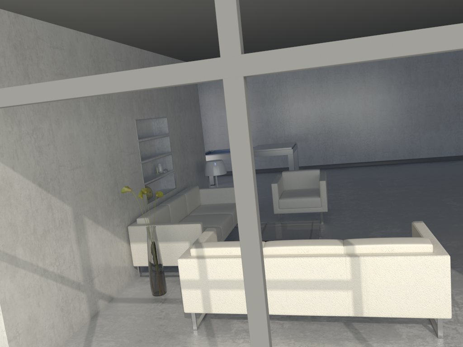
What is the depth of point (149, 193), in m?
4.90
